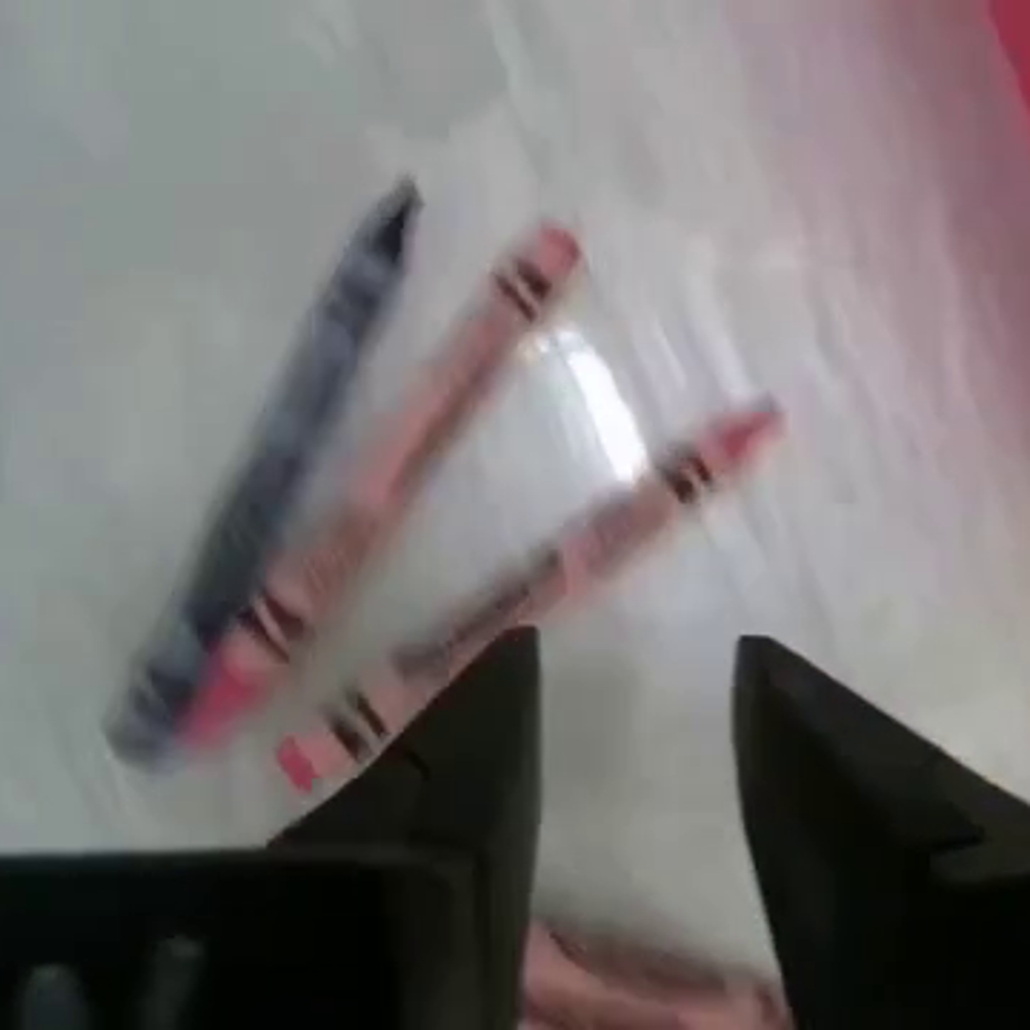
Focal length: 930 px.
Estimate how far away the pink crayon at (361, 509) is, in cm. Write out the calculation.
Actual size ≈ 9.9 cm
Opposite edges: (186, 747), (567, 232)
Size in pixels = √((567 − 186)² + (747 − 232)²) = 641 px
Distance from the camera = focal length × actual size / size in pixels = 930 × 9.9 / 641 = 14.4 cm
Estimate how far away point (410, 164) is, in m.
0.15
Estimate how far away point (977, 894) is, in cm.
5.5
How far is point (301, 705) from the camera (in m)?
0.14
